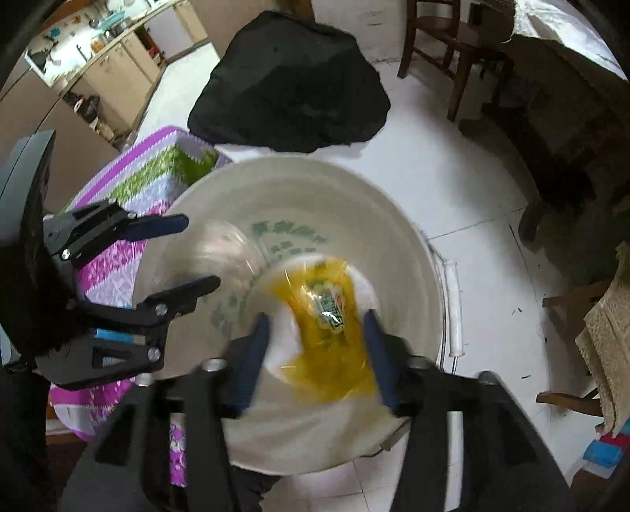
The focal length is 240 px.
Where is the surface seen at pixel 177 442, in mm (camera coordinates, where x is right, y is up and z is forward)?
(-160, -209, 181)

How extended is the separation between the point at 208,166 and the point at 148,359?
396 millimetres

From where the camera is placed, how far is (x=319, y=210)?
0.828 ft

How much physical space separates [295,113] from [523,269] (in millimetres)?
1024

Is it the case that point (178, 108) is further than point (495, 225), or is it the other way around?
point (178, 108)

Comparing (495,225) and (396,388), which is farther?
(495,225)

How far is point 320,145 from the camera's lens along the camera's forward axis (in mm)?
892

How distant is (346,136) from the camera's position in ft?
2.791

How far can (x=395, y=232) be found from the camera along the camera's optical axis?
0.560ft

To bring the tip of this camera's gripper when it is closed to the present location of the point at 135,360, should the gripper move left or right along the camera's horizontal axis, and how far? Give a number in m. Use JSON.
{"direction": "left", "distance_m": 0.094}

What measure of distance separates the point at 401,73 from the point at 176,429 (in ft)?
5.102

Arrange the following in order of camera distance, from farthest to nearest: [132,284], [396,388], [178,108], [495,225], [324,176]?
1. [178,108]
2. [495,225]
3. [132,284]
4. [324,176]
5. [396,388]

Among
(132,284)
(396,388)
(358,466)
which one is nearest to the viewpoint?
(396,388)

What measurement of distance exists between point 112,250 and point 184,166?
180 mm

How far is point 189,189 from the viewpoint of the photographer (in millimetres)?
188

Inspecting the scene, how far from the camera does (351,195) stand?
18.6 cm

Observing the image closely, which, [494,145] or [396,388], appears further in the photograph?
[494,145]

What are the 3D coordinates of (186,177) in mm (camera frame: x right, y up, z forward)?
(-214, 134, 336)

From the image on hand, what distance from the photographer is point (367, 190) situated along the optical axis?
0.547 ft

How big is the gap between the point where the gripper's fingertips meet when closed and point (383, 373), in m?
0.061

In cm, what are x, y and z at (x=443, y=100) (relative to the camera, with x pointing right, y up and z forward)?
(63.8, 80.3, 89.5)

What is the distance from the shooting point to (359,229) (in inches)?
9.11

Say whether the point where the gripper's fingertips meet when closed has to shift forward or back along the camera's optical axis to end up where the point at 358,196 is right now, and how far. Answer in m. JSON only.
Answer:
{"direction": "forward", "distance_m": 0.051}

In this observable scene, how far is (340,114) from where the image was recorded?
2.676 ft

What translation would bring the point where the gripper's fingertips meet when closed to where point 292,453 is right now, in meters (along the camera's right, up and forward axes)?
(-0.019, -0.103, 0.004)

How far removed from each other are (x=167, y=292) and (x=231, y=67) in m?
1.152

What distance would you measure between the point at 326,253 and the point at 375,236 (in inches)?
5.88
